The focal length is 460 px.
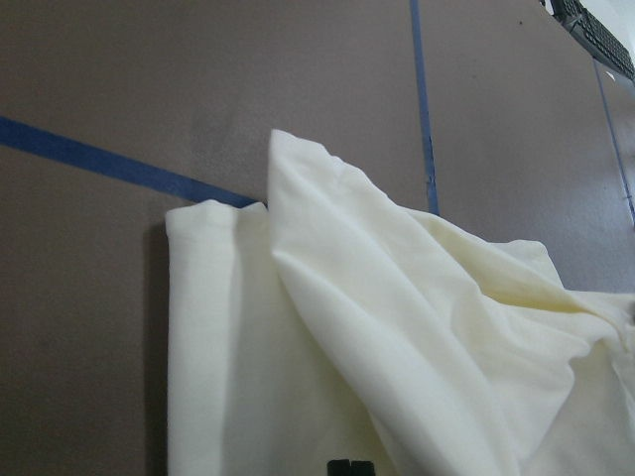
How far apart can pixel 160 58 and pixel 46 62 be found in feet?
0.15

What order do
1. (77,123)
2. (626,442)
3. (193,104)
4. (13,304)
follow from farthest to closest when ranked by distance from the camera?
(626,442), (193,104), (77,123), (13,304)

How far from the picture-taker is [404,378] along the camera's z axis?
179mm

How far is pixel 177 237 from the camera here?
0.17m

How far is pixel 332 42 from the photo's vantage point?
0.912 ft

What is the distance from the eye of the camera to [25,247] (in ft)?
0.48

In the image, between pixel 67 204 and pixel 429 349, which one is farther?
pixel 429 349

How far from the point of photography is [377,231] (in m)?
0.23

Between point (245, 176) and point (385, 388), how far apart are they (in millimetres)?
108

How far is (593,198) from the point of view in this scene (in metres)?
0.49

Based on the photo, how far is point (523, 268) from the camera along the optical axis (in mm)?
277

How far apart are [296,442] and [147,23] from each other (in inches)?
7.28

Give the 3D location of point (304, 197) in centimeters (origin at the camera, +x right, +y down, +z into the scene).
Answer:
(-0.6, -1.8, 19.6)

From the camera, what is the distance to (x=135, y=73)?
0.19 metres

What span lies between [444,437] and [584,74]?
0.60 m

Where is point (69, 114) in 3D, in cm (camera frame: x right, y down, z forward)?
(-8.9, -4.6, 16.6)

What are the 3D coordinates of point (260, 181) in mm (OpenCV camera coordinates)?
(-26, -27, 211)

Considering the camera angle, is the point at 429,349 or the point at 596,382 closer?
the point at 429,349

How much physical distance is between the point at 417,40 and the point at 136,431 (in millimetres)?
318

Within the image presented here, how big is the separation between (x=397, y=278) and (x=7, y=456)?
151mm

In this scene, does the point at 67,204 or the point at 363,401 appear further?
the point at 363,401

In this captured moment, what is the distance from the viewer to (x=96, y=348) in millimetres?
149

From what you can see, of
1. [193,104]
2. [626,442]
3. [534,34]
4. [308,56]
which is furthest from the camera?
[534,34]
